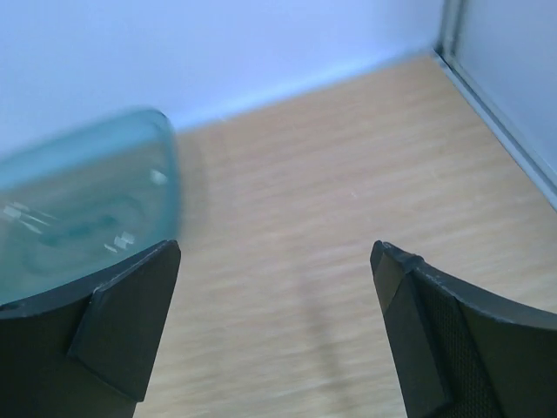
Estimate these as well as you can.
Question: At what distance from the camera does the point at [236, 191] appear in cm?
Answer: The camera is separated from the point at [236, 191] by 44.7 centimetres.

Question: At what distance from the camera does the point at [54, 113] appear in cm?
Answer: The camera is separated from the point at [54, 113] by 50.1 centimetres.

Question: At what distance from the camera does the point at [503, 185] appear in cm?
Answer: The camera is separated from the point at [503, 185] by 37.0 centimetres.

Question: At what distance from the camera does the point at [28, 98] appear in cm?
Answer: The camera is separated from the point at [28, 98] by 47.5 centimetres.

